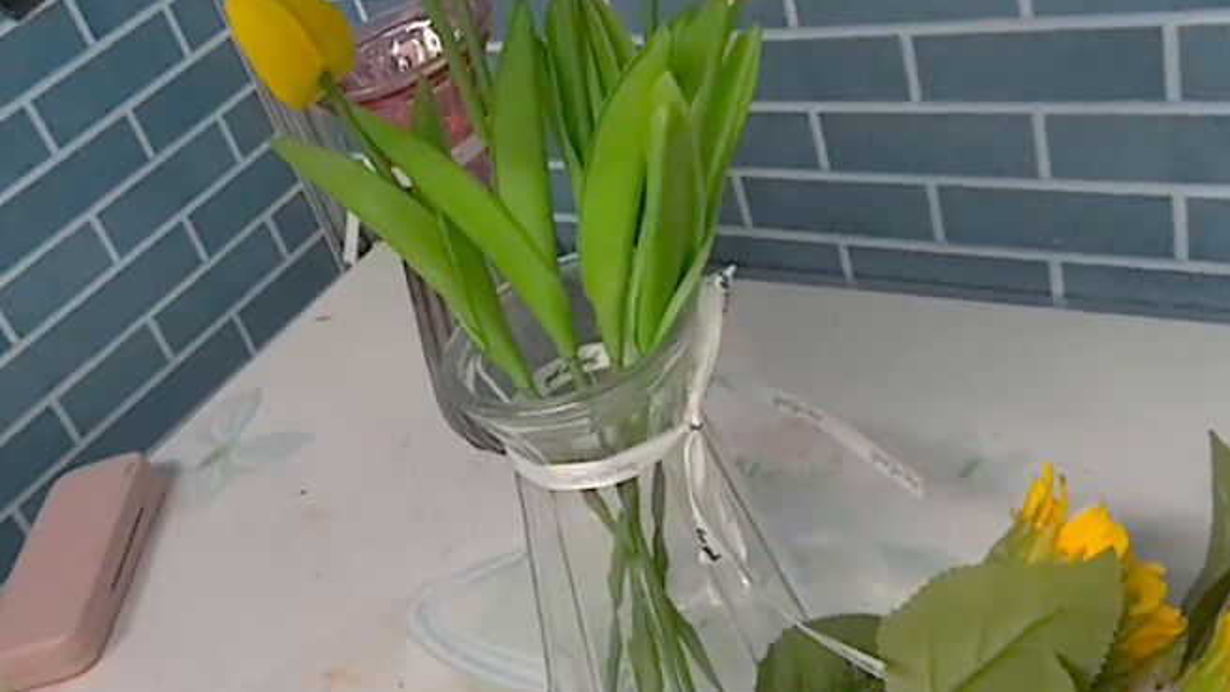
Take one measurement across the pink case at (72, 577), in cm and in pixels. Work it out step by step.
Actual span ≈ 15.3 cm
Edges: (18, 690), (133, 455)
Apparent span = √((133 − 18)² + (690 − 455)²) = 262 px
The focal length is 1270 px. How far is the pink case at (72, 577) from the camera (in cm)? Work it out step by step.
Distance from the camera = focal length × actual span ÷ apparent span = 1270 × 15.3 ÷ 262 = 74.2 cm
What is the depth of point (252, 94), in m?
0.937
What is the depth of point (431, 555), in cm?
66.9
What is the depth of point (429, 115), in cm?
43.8
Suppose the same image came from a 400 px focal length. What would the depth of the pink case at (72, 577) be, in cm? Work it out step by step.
Distance from the camera = focal length × actual span ÷ apparent span = 400 × 15.3 ÷ 262 = 23.4 cm
